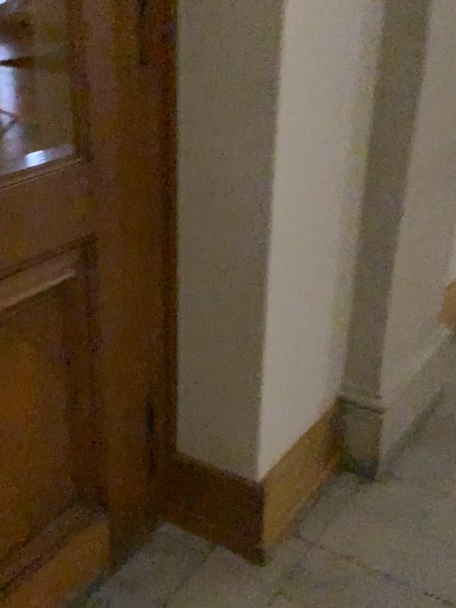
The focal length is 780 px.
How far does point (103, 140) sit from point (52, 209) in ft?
0.59

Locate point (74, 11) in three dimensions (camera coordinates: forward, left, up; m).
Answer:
(1.43, 0.28, 0.54)

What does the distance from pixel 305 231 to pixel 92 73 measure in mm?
684

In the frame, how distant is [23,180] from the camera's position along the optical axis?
4.44 ft

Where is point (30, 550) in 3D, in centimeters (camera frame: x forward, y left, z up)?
(162, 42, -52)

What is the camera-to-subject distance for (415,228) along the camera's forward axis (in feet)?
7.48

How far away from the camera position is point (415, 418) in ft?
8.58

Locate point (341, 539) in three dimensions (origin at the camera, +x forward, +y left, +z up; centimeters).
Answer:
(208, -30, -62)

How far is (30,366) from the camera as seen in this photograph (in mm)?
1499

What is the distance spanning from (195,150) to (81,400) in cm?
59

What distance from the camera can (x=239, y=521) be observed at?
6.60 feet

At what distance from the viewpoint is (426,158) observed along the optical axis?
2177 mm

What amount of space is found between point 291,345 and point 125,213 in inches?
23.3

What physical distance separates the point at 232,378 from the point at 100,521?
46 cm

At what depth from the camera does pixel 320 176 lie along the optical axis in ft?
6.15

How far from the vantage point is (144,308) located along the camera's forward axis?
71.9 inches

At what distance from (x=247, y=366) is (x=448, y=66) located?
92cm

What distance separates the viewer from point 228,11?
5.12 ft
